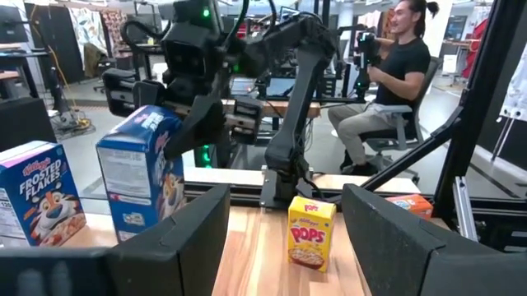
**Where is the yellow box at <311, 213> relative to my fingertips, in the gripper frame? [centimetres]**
Right: 6.6 centimetres, then down: 19.3 centimetres, then forward: 28.3 centimetres.

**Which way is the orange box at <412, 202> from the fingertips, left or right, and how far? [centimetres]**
Right: 24.5 centimetres.

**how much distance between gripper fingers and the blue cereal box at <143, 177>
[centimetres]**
Approx. 14.6 centimetres.

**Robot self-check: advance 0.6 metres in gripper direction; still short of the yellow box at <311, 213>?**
No.

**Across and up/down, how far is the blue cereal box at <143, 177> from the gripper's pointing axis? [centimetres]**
Left: 10.7 centimetres, then down: 3.6 centimetres.

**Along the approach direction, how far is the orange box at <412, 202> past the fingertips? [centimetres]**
Approx. 30.5 centimetres.

